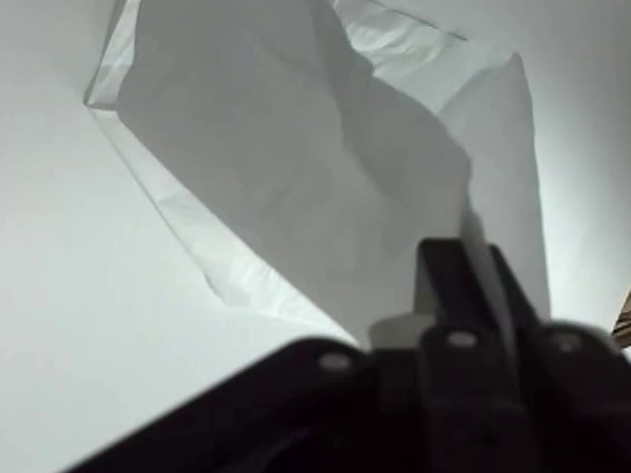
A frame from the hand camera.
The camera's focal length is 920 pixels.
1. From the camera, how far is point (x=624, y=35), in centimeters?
58.3
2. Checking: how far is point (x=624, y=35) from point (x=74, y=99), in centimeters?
34.3
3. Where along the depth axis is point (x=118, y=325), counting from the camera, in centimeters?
57.9
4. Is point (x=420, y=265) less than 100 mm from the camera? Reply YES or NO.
NO
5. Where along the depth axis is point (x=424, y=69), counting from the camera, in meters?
0.553
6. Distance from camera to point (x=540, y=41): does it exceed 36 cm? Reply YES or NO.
YES
